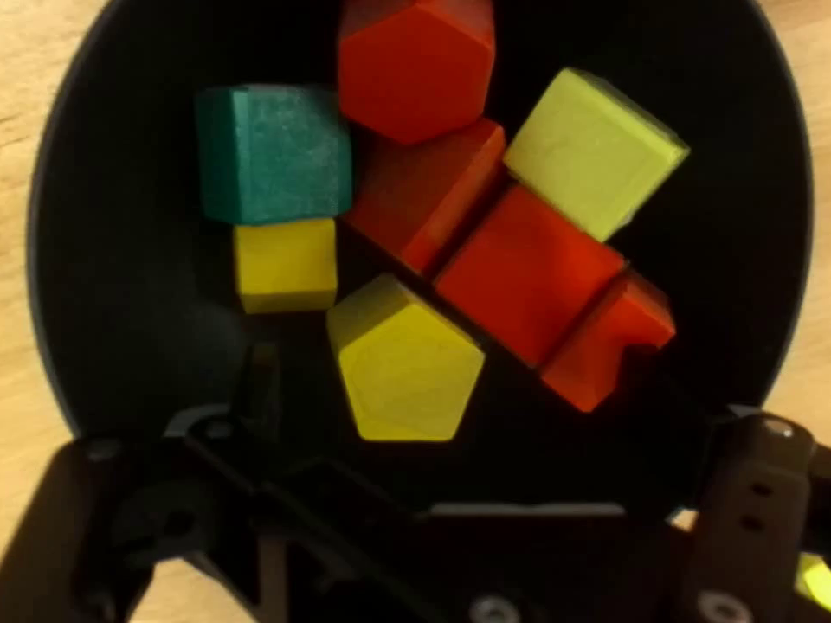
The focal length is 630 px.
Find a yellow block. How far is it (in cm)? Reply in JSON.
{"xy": [409, 357], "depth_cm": 16.4}
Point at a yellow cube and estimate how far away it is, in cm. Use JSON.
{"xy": [286, 252], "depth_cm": 17.2}
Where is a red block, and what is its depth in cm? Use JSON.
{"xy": [524, 278], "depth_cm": 16.4}
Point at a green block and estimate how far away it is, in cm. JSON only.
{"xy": [273, 131], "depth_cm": 15.2}
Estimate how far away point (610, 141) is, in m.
0.15
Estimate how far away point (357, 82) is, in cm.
15.3
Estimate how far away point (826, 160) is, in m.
0.21
